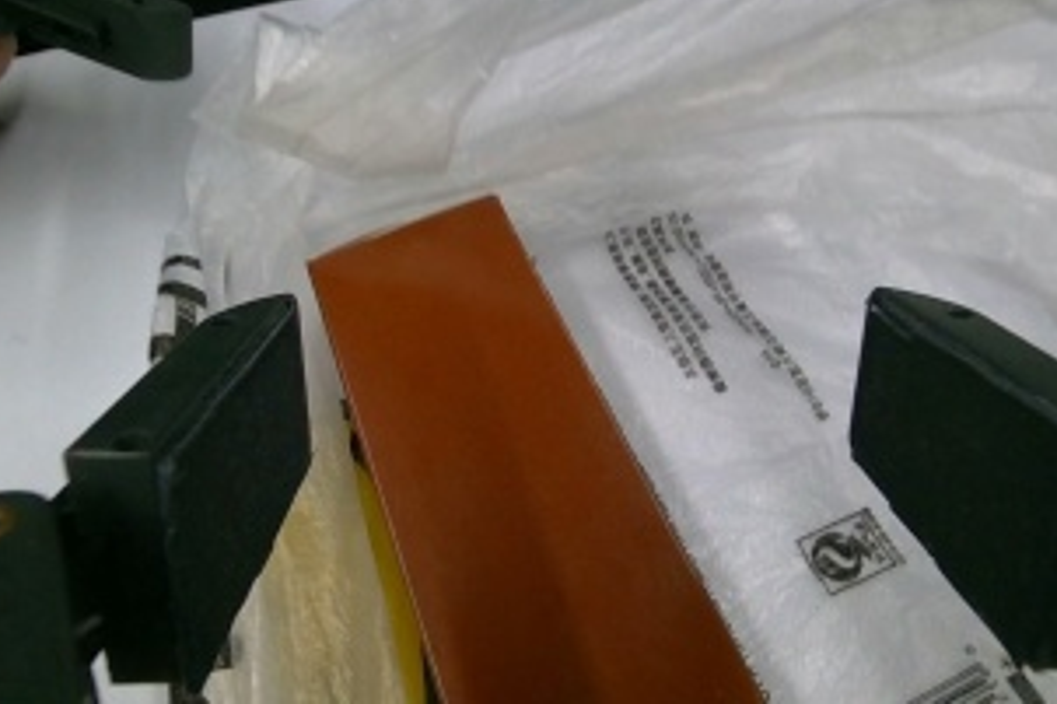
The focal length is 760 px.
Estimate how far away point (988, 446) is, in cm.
7.4
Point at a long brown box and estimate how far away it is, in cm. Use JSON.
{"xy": [565, 614], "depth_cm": 12.7}
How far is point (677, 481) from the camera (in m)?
0.20
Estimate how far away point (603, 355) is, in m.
0.22
